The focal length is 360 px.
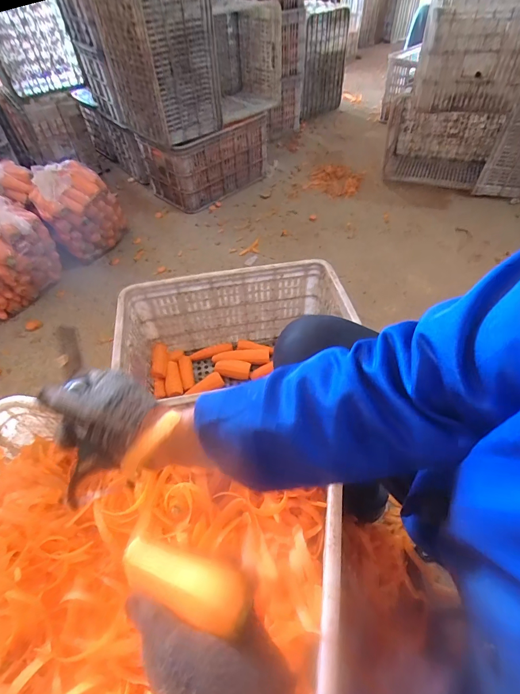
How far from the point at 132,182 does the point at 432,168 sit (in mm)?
1626

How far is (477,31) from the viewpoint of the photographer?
1049 mm

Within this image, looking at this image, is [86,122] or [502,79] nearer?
[502,79]

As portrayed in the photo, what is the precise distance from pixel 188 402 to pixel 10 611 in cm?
37.5

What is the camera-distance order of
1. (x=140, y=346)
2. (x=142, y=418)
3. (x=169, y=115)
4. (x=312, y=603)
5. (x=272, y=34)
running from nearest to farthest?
1. (x=142, y=418)
2. (x=312, y=603)
3. (x=140, y=346)
4. (x=169, y=115)
5. (x=272, y=34)

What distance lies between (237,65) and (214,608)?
256.1 cm

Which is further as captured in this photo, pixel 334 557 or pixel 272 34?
pixel 272 34

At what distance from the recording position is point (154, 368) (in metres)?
1.015

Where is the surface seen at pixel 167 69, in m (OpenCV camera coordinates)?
(-0.368, -1.097, 1.411)

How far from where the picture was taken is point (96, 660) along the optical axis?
0.486m

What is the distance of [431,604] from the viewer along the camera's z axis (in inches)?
25.60

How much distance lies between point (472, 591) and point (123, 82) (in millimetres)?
1982

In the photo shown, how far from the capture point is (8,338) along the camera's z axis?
1180mm

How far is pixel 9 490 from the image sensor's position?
605mm

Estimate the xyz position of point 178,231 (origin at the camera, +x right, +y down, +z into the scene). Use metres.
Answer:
(-0.358, -0.508, 1.568)

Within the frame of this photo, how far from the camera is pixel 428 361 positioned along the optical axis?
268mm

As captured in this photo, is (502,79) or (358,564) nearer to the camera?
(358,564)

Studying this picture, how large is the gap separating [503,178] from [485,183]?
63mm

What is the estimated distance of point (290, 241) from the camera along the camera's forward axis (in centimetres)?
143.9

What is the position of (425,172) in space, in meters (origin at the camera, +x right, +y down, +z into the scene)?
(0.812, -0.851, 1.743)

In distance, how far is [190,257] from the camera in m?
1.419

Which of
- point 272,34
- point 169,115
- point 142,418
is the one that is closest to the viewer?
point 142,418

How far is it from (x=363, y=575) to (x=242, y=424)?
51.6 cm
